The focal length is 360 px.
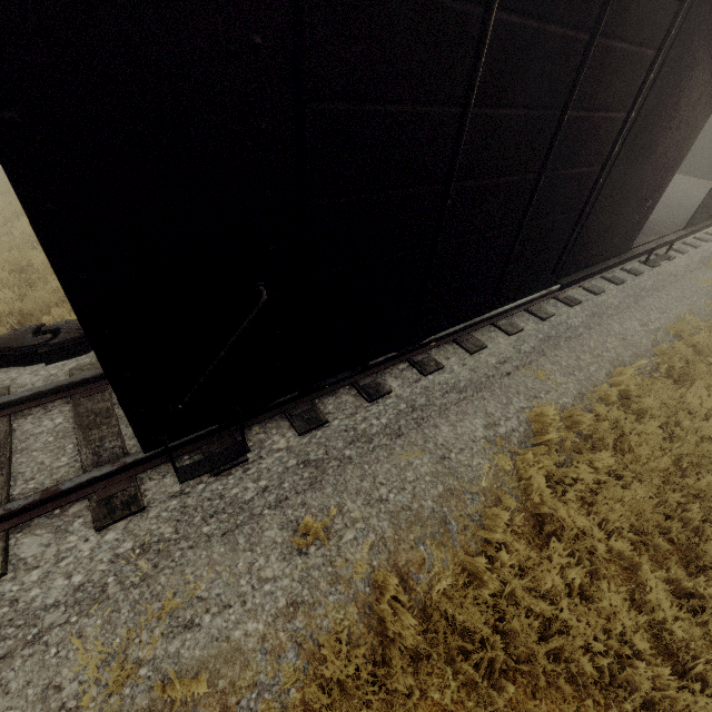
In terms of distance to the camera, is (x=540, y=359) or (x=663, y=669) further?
(x=540, y=359)

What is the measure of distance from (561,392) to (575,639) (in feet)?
10.9

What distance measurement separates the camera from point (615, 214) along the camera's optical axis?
5.12 meters

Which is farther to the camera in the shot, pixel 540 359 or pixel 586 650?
pixel 540 359

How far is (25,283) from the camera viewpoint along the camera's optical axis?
6.70 meters

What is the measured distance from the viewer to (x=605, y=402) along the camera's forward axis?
5.62m

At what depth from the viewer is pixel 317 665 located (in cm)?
301

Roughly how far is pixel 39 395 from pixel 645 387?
8707mm

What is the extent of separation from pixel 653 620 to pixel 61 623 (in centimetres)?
552

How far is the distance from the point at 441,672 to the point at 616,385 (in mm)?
4970

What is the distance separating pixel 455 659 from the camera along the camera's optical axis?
124 inches

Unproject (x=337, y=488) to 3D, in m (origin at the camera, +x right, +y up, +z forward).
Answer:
(-0.20, -1.47, 3.95)

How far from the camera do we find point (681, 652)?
328 centimetres

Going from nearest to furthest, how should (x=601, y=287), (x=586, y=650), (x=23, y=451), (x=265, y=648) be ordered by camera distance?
(x=265, y=648) < (x=586, y=650) < (x=23, y=451) < (x=601, y=287)

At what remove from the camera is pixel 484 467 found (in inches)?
172

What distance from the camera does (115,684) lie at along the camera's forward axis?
2506 mm

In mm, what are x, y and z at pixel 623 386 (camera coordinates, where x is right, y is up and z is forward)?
(4257, -487, 5664)

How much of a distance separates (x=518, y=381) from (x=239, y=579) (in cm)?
464

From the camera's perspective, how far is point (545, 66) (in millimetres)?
2771

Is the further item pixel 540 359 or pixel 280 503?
pixel 540 359

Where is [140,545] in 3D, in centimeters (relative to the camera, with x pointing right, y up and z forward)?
(-195, -172, 323)

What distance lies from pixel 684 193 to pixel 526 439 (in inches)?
448

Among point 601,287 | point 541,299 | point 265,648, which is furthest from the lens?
point 601,287
